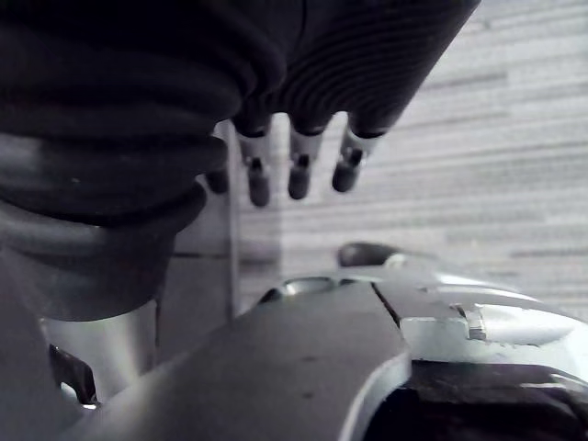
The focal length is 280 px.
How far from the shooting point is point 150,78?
37 millimetres

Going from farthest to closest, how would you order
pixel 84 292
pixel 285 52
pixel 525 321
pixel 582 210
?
1. pixel 582 210
2. pixel 525 321
3. pixel 84 292
4. pixel 285 52

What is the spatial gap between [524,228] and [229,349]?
0.593 metres

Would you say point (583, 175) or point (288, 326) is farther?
point (583, 175)

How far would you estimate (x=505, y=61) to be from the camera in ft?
1.644

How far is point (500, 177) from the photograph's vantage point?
49.6 centimetres

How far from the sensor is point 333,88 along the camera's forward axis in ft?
0.261

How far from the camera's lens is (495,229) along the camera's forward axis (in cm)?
49.3

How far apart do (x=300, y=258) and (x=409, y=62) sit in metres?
0.514

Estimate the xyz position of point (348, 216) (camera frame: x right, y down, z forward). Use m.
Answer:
(0.126, -0.030, 0.558)

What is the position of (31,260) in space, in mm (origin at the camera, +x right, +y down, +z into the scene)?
(-55, 6, 60)

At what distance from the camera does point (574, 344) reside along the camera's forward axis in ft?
0.313

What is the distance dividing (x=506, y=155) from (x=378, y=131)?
525mm

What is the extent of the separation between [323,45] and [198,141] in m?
0.033

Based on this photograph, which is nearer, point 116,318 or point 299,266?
point 116,318

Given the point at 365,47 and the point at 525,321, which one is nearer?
the point at 365,47

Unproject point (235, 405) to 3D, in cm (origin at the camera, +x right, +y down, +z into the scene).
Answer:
(-1.0, 3.3, 5.3)

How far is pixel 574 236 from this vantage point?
0.463 m

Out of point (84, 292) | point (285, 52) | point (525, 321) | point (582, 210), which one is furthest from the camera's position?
point (582, 210)

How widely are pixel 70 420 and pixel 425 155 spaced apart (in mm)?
593

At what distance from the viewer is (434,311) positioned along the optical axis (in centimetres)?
7.1

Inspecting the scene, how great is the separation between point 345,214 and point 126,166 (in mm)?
532

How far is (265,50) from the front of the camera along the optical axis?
4.4cm
